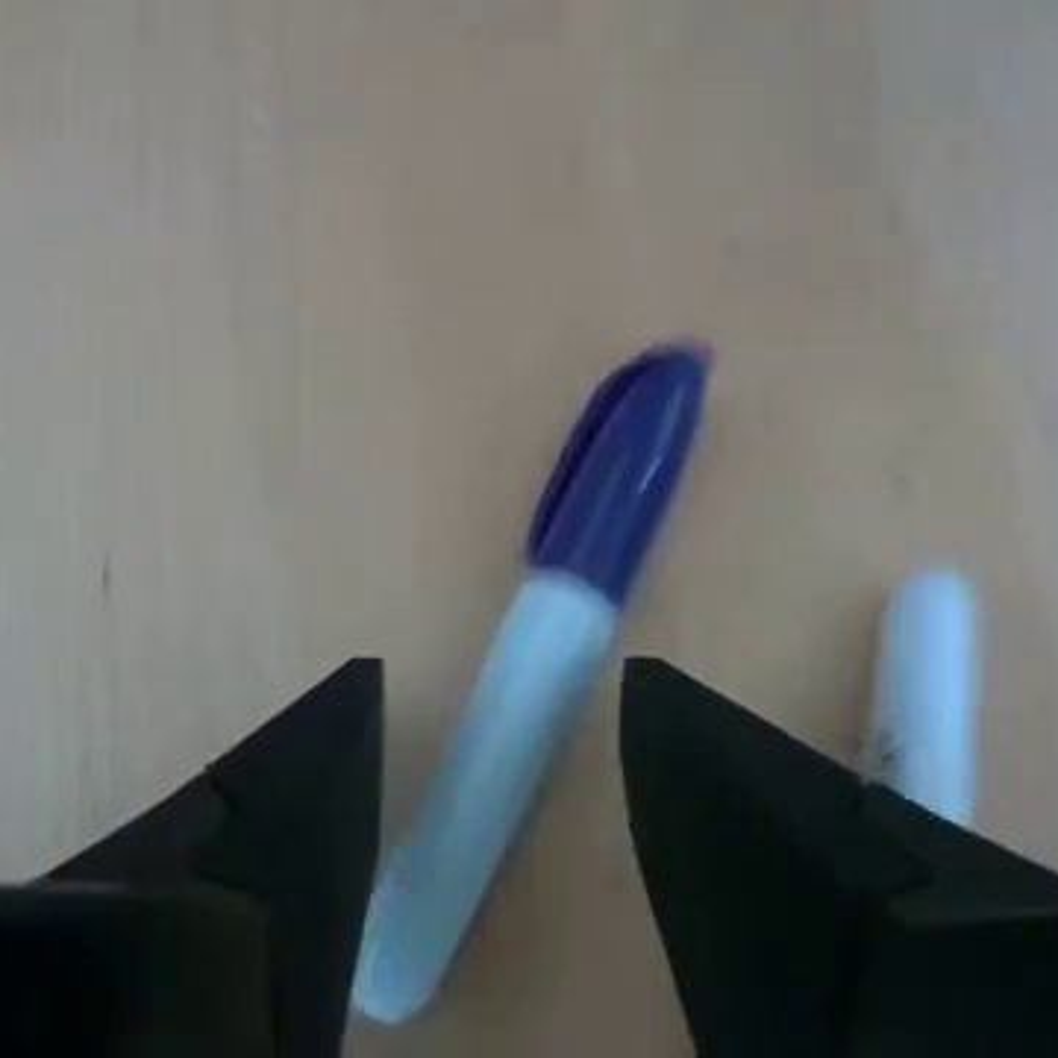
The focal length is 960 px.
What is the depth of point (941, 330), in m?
0.141
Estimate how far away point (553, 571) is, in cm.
11.8
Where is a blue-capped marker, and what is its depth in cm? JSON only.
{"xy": [603, 504], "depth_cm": 12.0}
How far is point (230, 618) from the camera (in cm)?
12.6
